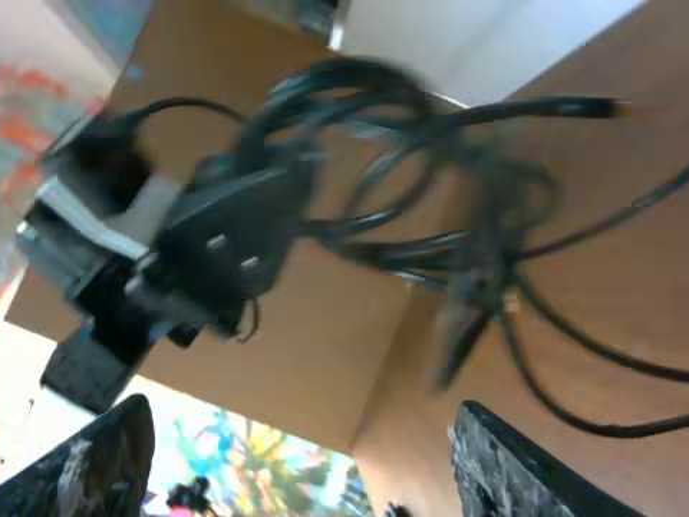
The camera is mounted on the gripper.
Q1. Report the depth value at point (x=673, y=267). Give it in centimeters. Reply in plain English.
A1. Measured from the camera, point (x=673, y=267) is 40.6 cm away.

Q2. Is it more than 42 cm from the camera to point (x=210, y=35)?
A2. Yes

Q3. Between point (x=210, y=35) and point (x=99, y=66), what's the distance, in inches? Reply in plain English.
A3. The distance separating point (x=210, y=35) and point (x=99, y=66) is roughly 54.7 in.

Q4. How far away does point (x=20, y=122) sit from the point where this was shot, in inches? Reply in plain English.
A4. In camera coordinates, point (x=20, y=122) has a depth of 105.4 in.

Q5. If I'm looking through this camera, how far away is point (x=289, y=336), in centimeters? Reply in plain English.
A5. The distance from the camera to point (x=289, y=336) is 103.6 cm.

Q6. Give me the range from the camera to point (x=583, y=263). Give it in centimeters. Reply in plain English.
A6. Along the camera's viewing axis, point (x=583, y=263) is 52.3 cm out.

